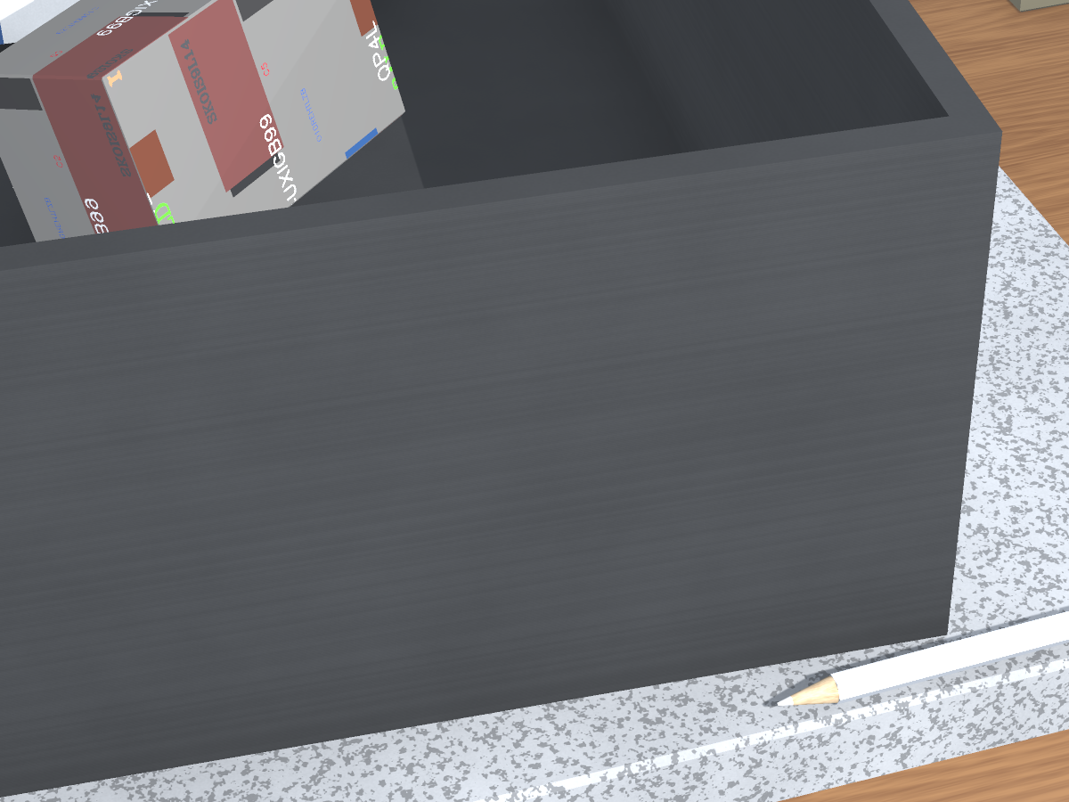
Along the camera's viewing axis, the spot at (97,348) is 0.545 m out.
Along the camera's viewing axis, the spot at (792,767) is 0.647 m out.
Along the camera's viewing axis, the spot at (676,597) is 0.633 m out.
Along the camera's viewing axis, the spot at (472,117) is 0.898 m out.
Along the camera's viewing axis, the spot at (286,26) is 0.759 m out.
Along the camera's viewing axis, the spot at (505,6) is 0.969 m out.
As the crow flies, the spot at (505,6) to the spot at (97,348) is 0.461 m.
